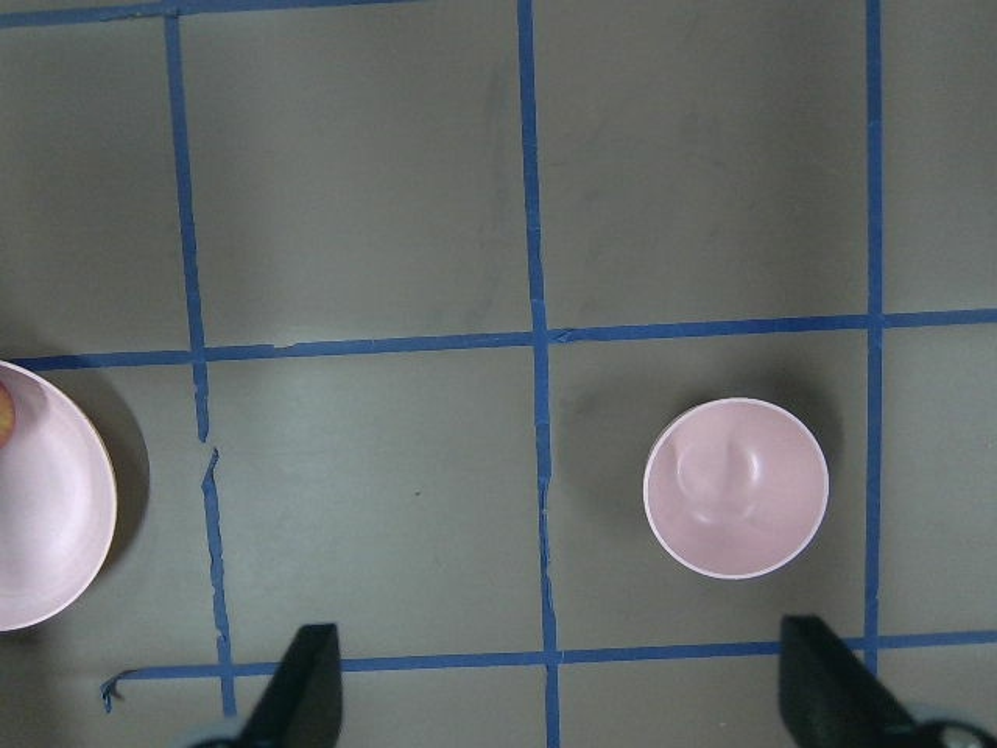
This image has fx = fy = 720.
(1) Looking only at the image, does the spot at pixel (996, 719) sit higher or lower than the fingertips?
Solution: lower
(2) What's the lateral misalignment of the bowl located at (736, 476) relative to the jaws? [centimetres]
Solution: right: 15.5 centimetres
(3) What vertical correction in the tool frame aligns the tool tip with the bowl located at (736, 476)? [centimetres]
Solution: down: 5.2 centimetres
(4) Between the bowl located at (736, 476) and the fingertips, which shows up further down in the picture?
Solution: the fingertips
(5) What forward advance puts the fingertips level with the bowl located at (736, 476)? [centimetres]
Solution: 36.3 centimetres
